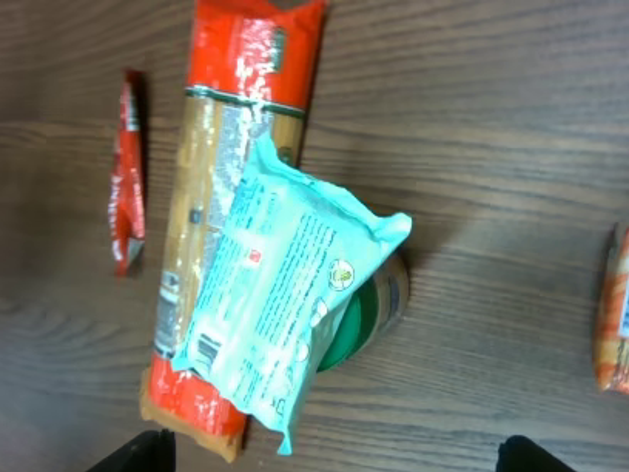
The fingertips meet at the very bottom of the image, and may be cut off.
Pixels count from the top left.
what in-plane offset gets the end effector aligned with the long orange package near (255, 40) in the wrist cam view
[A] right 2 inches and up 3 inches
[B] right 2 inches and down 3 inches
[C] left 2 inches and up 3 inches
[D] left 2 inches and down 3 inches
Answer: C
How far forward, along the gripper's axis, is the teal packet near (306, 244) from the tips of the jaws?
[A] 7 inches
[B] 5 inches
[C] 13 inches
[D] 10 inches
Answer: B
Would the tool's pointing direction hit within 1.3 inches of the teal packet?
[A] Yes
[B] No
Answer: A
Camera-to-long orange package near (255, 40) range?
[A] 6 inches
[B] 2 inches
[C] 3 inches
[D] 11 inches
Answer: D
